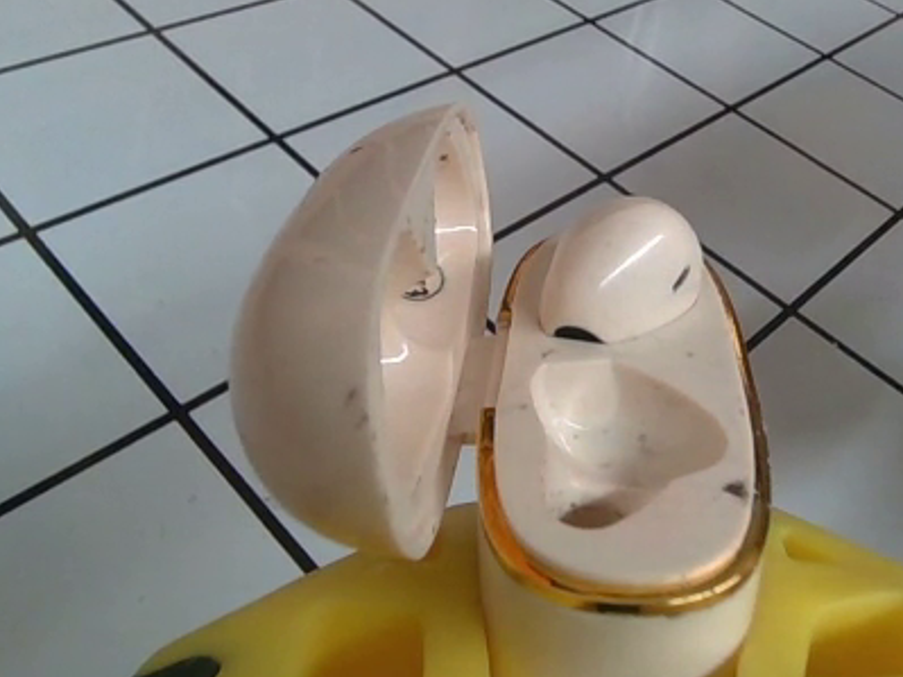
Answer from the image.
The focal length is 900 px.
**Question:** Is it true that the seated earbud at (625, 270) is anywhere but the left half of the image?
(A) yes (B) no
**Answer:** A

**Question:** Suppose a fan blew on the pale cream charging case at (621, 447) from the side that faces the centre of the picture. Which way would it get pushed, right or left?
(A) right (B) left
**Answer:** A

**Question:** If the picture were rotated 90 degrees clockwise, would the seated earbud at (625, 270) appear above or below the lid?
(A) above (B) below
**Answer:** B

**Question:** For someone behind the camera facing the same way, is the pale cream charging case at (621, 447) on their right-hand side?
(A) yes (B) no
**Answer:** A

